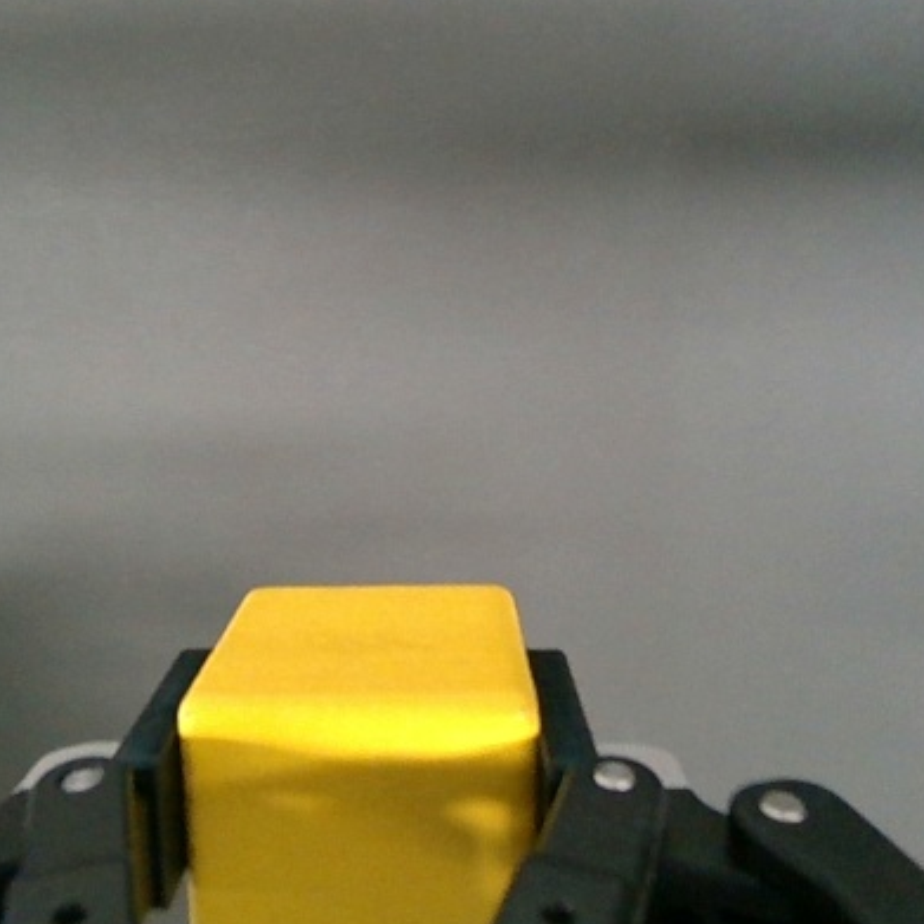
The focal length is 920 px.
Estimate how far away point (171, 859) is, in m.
0.130
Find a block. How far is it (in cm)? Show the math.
Location: (360, 750)
Edge pixels: (183, 768), (542, 768)
Apparent span = 542 - 183 = 359 px
Physical span ≈ 4.8 cm
Distance from the camera = focal length * physical span / apparent span = 920 * 4.8 / 359 = 12.3 cm
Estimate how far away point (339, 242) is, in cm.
48.8
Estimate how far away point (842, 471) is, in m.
0.468
